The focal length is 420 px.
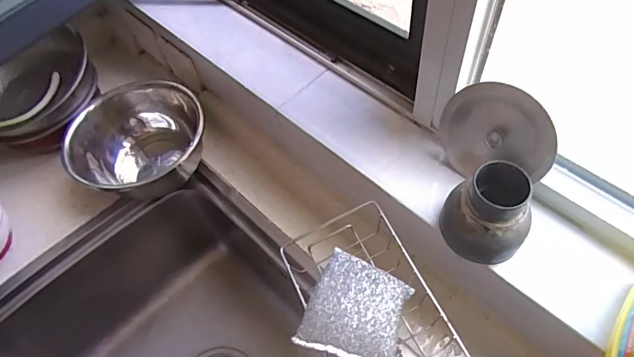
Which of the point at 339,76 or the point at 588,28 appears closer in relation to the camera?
the point at 588,28

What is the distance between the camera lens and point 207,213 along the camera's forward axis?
785 mm

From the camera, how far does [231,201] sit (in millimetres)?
654

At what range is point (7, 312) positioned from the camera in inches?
23.52

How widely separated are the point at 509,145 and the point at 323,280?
0.24 metres

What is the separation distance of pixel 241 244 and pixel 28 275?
0.32 metres

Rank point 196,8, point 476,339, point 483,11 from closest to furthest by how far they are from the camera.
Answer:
point 483,11
point 476,339
point 196,8

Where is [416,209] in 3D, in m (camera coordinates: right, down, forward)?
(0.107, 0.033, 0.442)

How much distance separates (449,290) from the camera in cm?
47.6

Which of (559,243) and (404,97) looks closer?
(559,243)

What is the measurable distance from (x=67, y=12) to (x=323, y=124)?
406 millimetres

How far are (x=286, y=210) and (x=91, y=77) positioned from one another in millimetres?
394

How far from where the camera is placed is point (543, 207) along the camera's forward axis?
1.352 feet

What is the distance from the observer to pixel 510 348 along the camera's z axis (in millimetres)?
449

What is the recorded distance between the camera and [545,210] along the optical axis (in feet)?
1.35

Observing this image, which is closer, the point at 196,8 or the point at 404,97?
the point at 404,97

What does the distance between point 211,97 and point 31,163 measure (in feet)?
1.03

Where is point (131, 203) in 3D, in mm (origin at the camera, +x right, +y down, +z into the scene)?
(-278, 37, 651)

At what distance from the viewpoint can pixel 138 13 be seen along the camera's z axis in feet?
2.33

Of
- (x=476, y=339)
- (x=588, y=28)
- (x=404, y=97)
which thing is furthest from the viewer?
(x=404, y=97)

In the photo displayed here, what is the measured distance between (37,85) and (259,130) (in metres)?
0.51

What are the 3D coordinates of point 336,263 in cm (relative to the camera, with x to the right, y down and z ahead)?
(2.0, 8.3, 40.9)

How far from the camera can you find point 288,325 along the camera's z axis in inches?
29.22
